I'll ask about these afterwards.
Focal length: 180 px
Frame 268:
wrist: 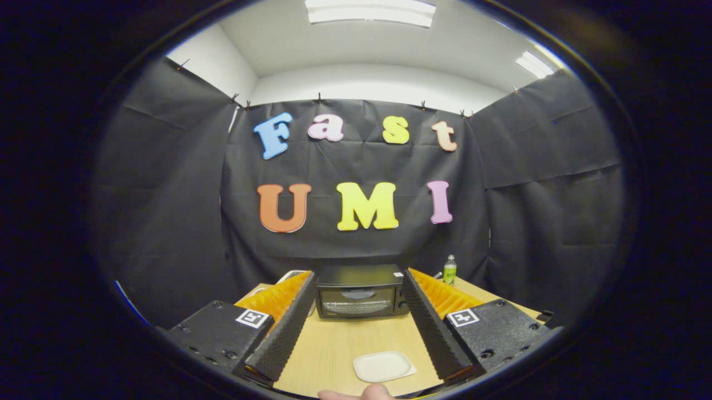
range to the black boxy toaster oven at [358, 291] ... 50.6 centimeters
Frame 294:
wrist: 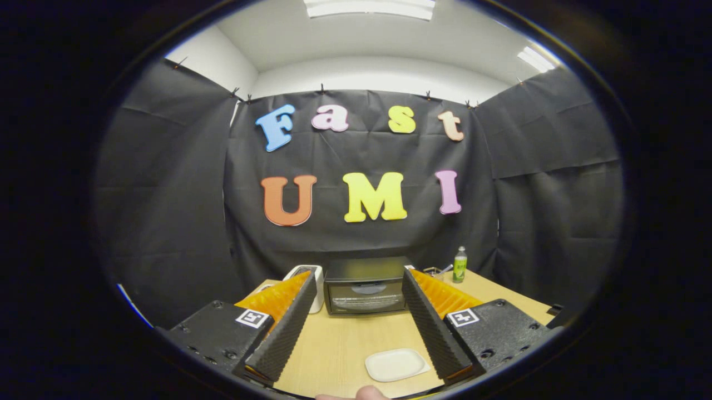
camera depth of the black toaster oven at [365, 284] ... 49.9 centimeters
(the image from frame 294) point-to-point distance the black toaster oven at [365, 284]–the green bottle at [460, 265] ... 47.6 centimeters
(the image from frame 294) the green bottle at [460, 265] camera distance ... 68.2 centimeters
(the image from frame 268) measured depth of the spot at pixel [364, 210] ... 99.2 centimeters
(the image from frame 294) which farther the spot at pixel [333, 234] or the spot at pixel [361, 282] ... the spot at pixel [333, 234]
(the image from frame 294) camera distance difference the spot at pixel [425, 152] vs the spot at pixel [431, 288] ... 93.2 centimeters
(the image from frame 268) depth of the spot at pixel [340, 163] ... 101.4 centimeters
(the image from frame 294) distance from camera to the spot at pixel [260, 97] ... 92.5 centimeters
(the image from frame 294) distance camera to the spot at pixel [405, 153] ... 103.2 centimeters
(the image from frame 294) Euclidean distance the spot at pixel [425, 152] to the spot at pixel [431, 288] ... 108.7 centimeters
